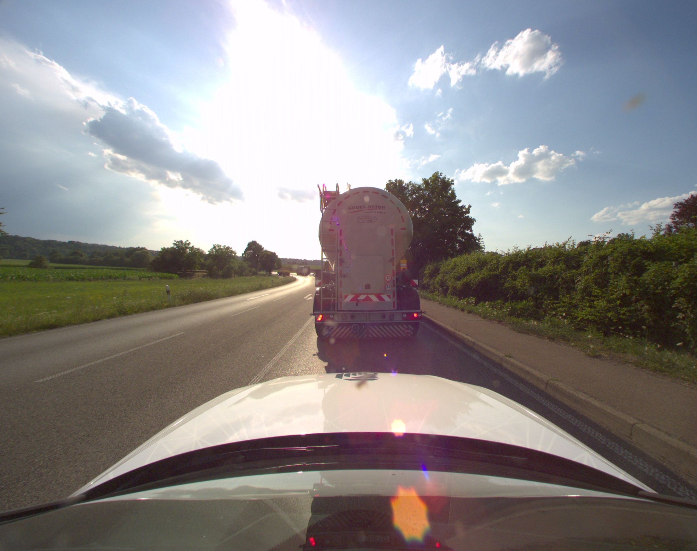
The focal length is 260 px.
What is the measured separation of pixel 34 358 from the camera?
480cm

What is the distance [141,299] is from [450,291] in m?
15.9

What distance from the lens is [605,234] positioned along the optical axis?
6766 mm

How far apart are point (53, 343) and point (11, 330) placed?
8.90 ft

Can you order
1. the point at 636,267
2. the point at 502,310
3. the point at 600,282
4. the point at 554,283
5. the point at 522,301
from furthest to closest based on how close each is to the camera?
the point at 502,310 → the point at 522,301 → the point at 554,283 → the point at 600,282 → the point at 636,267

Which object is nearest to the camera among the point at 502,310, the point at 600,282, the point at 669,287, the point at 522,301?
the point at 669,287

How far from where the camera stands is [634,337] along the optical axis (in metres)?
4.23

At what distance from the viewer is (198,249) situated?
7379cm

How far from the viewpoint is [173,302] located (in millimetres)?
13237

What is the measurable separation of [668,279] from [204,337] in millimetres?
9424

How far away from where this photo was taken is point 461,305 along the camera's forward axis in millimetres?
10175

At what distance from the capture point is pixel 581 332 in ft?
18.6

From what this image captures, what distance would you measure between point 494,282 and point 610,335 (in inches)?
187

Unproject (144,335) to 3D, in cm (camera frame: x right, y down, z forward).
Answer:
(-540, 157, 674)

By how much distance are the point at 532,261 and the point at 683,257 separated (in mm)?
3835

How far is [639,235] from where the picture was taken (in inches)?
235

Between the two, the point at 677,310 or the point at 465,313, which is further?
the point at 465,313

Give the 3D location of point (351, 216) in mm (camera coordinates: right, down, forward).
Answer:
(-53, -1354, 6297)

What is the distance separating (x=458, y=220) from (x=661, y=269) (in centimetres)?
2063

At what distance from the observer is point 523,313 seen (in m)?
7.78

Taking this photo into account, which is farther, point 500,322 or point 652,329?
point 500,322

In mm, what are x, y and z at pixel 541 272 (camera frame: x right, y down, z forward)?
(5569, -55, 7714)

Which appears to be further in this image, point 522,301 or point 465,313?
point 465,313
